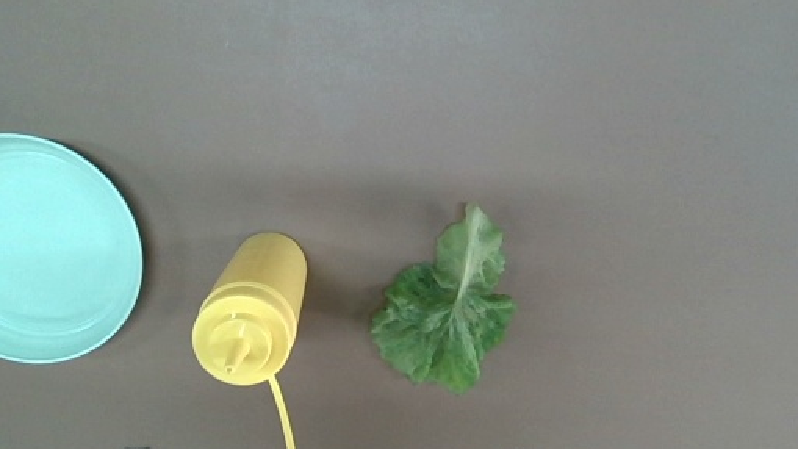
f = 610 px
Operator: Width of the leaf please. In mm, please. A rough figure will do.
Robot: 143
Operator: Is the yellow squeeze bottle farther from the camera than the leaf, or is it the other way around?
Robot: leaf
Operator: If you measured straight from the yellow squeeze bottle at (246, 321) to the mint green plate at (21, 240) with a ruler, what would you get in mm? A rough figure will do.
Robot: 280
